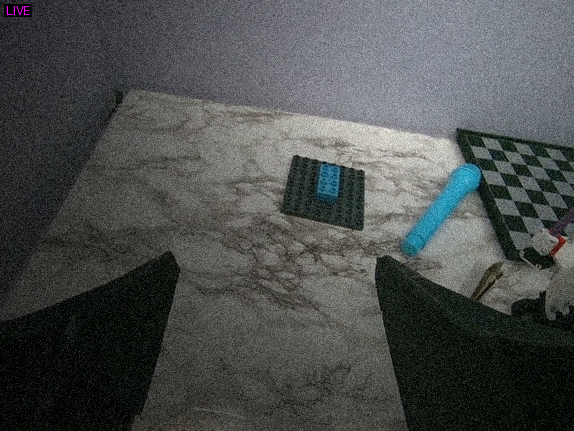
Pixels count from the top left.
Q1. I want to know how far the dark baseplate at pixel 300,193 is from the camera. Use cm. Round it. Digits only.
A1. 55

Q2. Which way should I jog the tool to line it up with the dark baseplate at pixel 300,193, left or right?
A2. right

